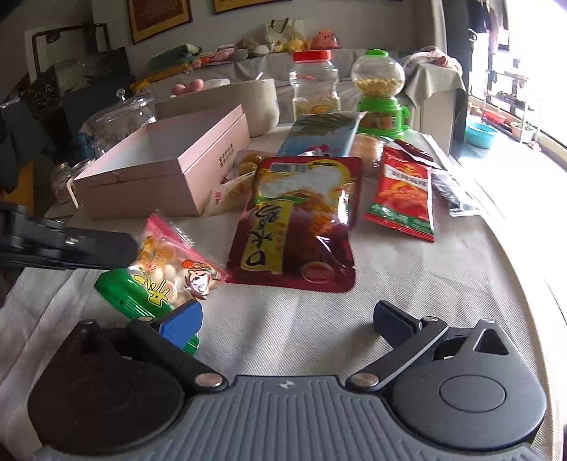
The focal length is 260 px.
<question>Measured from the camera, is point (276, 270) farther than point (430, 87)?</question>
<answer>no</answer>
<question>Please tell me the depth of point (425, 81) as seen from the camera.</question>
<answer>The photo places point (425, 81) at a depth of 114.4 cm.</answer>
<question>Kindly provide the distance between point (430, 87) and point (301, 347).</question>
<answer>The segment joining point (430, 87) and point (301, 347) has a length of 160.9 cm.</answer>
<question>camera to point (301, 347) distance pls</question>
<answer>From the look of it, point (301, 347) is 14.3 cm from the camera.</answer>
